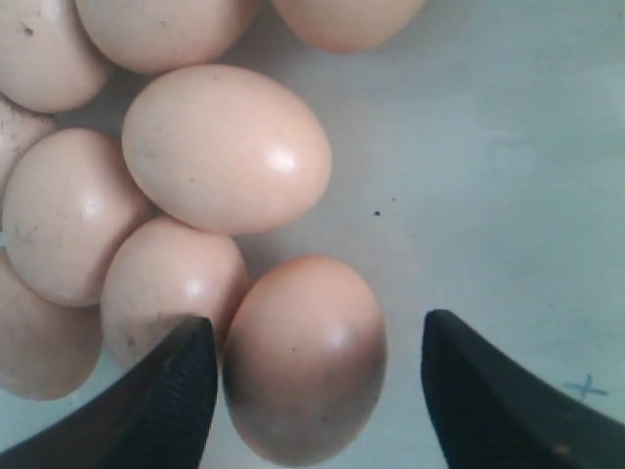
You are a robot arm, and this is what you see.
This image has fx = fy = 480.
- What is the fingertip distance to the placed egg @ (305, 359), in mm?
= 16
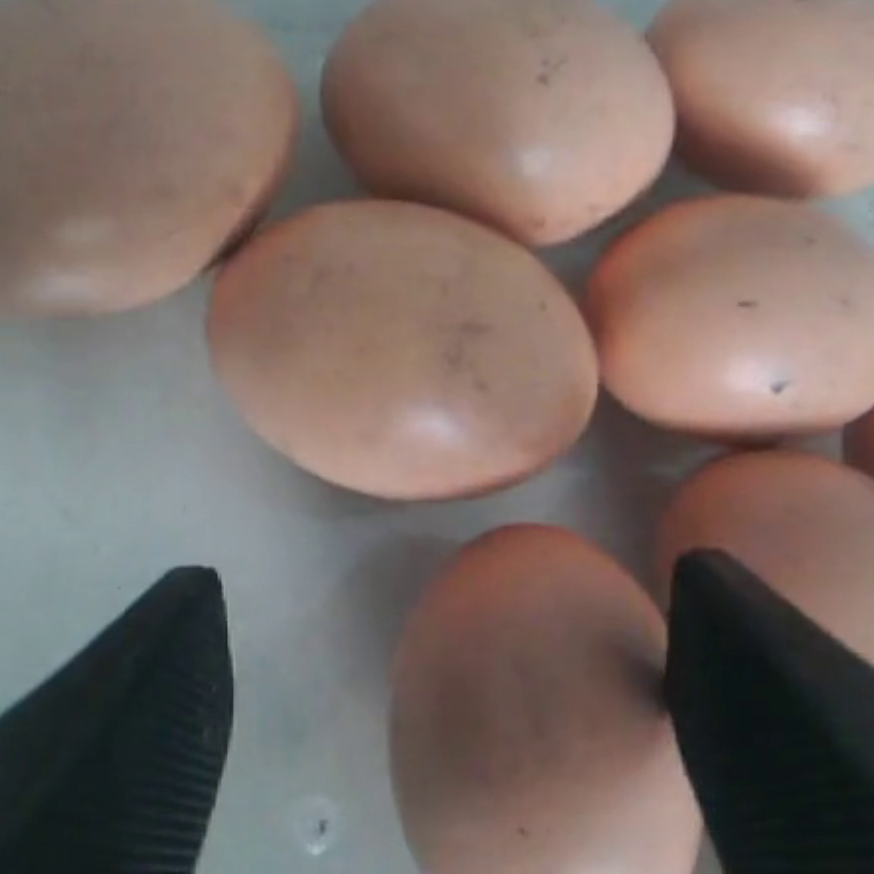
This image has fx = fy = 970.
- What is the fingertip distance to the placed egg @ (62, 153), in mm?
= 73
